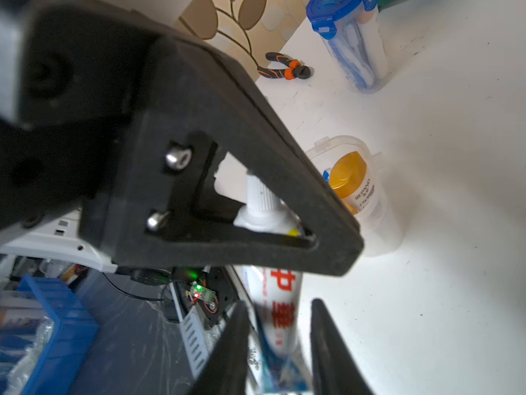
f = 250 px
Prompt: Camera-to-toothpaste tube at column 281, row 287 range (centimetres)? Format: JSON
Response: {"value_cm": 9.7}

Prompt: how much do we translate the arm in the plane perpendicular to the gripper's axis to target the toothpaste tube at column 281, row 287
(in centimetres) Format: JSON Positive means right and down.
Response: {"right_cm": 0.2, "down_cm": -0.8}

